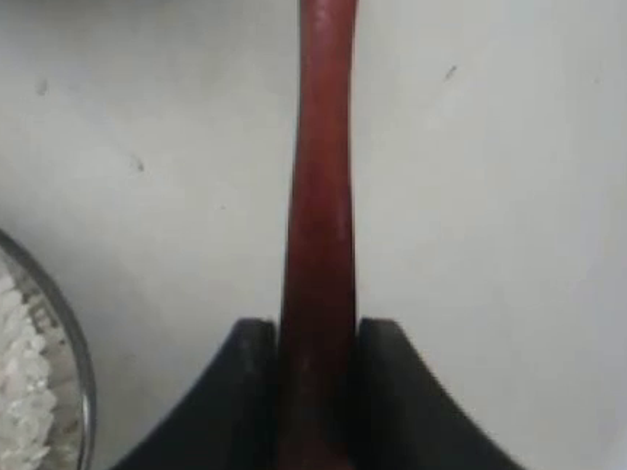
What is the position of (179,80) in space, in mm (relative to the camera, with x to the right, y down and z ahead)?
(-41, -47, 216)

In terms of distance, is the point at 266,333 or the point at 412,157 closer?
the point at 266,333

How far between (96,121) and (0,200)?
0.033 m

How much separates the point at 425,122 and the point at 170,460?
23.7 centimetres

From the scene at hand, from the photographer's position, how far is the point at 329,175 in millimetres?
104

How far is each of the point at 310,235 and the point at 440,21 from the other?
0.200m

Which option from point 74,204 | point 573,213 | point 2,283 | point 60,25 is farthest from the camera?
point 573,213

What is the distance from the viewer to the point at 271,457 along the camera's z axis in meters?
0.106

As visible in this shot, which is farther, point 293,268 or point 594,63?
point 594,63

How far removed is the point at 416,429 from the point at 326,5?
5.9cm

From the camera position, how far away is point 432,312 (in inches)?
13.83

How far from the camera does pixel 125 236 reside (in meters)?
0.225

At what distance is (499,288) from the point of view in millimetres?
384

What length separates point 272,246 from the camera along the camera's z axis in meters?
0.267

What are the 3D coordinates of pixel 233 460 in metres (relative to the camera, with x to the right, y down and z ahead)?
(-0.008, 0.024, 0.079)

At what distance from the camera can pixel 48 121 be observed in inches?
7.71

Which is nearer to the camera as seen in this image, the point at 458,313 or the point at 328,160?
the point at 328,160

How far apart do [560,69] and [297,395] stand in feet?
0.944

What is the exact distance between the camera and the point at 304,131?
0.105 m

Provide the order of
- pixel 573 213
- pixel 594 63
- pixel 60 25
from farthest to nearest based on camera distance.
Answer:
pixel 573 213, pixel 594 63, pixel 60 25

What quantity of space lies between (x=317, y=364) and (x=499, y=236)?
0.911ft

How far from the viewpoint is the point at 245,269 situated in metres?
0.262

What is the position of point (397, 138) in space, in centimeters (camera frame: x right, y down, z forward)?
(3.4, -3.9, 28.8)
